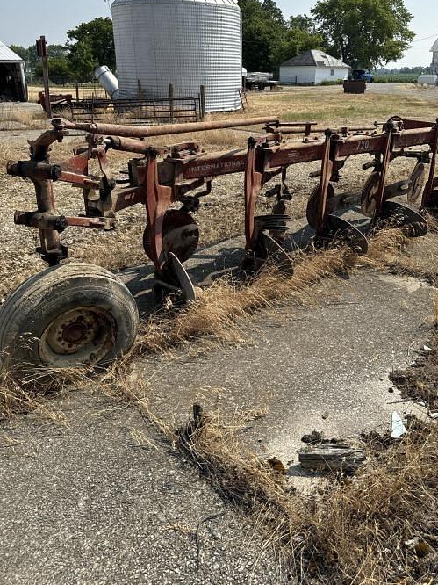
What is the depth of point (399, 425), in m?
2.945
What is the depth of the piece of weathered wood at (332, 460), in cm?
260.4
